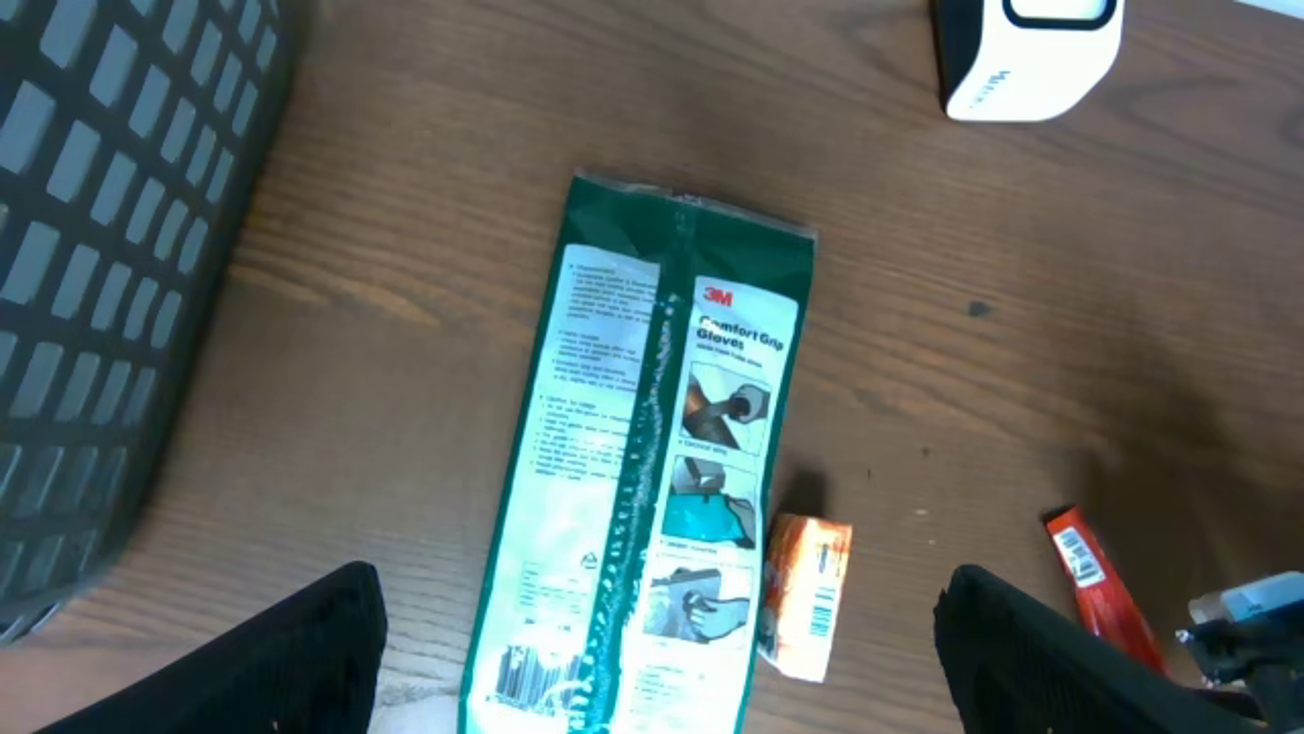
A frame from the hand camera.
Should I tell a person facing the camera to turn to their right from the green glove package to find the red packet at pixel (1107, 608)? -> no
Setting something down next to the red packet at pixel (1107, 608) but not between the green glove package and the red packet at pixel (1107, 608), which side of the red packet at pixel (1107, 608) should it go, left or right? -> right
